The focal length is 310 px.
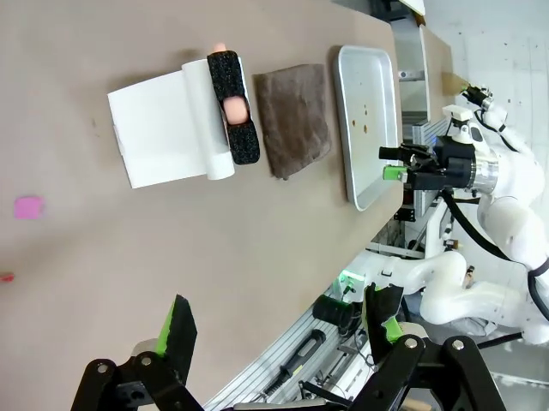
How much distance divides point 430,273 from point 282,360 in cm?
52.3

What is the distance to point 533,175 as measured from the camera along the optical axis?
17.09 inches

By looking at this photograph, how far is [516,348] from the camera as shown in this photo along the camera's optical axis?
2.686 metres

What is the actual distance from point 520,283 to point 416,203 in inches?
106.65

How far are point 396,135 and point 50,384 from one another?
930 mm

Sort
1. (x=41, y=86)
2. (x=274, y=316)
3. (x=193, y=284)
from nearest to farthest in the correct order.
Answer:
(x=41, y=86), (x=193, y=284), (x=274, y=316)

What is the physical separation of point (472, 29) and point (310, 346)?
150.47 inches

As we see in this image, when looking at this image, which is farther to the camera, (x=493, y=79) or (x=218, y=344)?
(x=493, y=79)

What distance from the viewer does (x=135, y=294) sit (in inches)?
12.54

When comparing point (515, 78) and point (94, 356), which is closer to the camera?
point (94, 356)

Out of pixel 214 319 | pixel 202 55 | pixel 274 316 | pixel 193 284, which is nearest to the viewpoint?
pixel 202 55

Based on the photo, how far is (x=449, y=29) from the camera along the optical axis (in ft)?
9.207

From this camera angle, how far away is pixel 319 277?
638mm

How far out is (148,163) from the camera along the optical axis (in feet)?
0.943

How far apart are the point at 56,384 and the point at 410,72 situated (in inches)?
85.90

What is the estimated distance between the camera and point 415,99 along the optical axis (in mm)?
3069

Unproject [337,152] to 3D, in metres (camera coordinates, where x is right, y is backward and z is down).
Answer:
(0.117, -0.619, -0.142)

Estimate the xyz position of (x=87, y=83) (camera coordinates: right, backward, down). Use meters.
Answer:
(-0.186, -0.237, -0.133)

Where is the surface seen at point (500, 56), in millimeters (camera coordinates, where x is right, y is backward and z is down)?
(2537, -2569, -1902)

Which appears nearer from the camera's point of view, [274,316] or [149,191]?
[149,191]

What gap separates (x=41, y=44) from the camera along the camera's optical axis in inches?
7.39

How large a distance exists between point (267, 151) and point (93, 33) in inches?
11.48

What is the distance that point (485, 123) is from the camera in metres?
1.577
